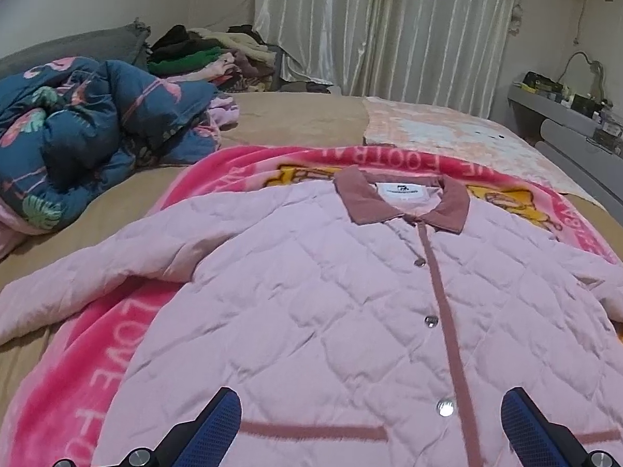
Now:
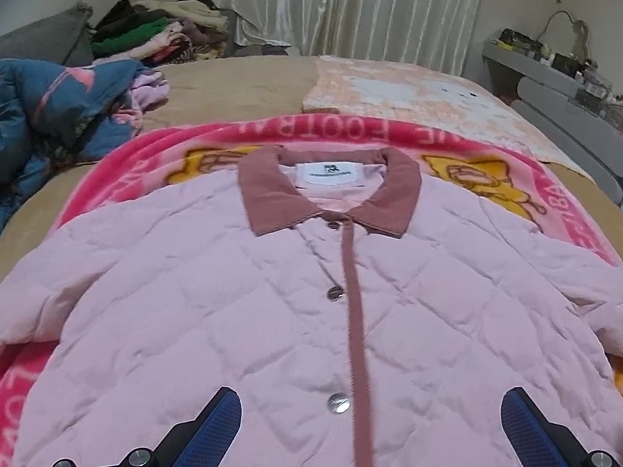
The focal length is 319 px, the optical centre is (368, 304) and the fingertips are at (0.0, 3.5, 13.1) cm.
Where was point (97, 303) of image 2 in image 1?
[234, 252]
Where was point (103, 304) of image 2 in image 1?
[241, 253]
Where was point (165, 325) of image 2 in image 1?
[299, 270]
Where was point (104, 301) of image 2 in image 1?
[242, 251]
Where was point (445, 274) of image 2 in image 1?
[491, 257]
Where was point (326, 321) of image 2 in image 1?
[416, 277]
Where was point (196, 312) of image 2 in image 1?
[322, 265]
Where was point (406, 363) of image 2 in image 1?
[473, 302]
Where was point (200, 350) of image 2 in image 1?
[330, 287]
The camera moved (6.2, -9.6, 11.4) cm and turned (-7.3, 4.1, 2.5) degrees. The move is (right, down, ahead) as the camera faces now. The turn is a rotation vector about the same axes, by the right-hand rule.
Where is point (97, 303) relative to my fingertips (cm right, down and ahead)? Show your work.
Match in image 1: (234, 252)
Lens distortion: too large to triangulate
Depth ≈ 21.6 cm
Right of the camera ≈ -25.2 cm
Down from the camera ≈ -0.1 cm
From the fingertips = (right, down, depth) - fingertips = (-25.2, -0.1, 21.6) - (0.0, 3.5, 13.1) = (-25.2, -3.6, 8.5) cm
Between the fingers? no
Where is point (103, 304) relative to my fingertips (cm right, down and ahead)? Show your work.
Match in image 1: (241, 253)
Lens distortion: too large to triangulate
Depth ≈ 21.8 cm
Right of the camera ≈ -24.5 cm
Down from the camera ≈ 0.0 cm
From the fingertips = (right, down, depth) - fingertips = (-24.5, 0.0, 21.8) - (0.0, 3.5, 13.1) = (-24.5, -3.5, 8.7) cm
Between the fingers? no
